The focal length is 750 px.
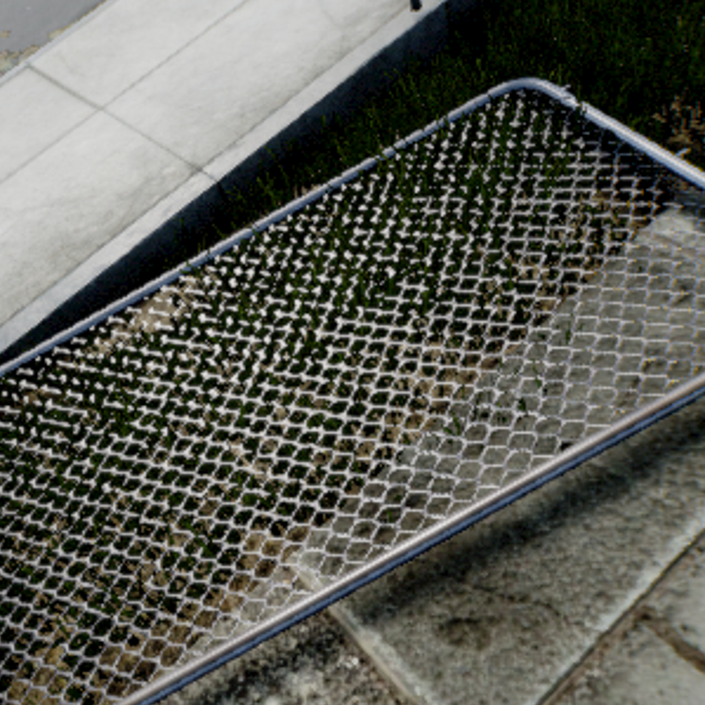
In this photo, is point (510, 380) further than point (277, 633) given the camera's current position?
Yes

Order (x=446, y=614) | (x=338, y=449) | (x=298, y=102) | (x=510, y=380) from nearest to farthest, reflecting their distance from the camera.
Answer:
(x=446, y=614) → (x=510, y=380) → (x=338, y=449) → (x=298, y=102)

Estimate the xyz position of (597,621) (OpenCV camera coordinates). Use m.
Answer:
(0.74, 0.83, 2.42)

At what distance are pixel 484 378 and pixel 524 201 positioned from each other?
3.15 feet

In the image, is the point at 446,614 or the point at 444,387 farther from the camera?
the point at 444,387

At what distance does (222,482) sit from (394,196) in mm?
1698

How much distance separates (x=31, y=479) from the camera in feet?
11.2

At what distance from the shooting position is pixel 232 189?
14.5ft

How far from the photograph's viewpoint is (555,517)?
8.69 ft

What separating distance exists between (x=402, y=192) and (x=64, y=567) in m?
2.41

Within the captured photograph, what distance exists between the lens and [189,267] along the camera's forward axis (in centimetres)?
387

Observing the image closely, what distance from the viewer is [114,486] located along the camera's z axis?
338 centimetres

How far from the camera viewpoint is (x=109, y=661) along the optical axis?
2860mm

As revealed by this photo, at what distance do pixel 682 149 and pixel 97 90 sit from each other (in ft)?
12.7

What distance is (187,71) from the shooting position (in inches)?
204

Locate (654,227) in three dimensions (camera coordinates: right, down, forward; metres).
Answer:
(1.22, -0.51, 3.32)

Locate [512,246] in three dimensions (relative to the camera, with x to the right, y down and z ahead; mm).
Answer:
(714, -485, 3615)

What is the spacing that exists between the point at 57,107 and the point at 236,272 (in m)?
2.67

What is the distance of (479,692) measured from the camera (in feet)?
7.74

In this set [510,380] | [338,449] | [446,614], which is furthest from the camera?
[338,449]

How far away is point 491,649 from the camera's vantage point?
2.43 m

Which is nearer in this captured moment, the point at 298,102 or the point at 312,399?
the point at 312,399

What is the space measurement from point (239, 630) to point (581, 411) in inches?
57.8
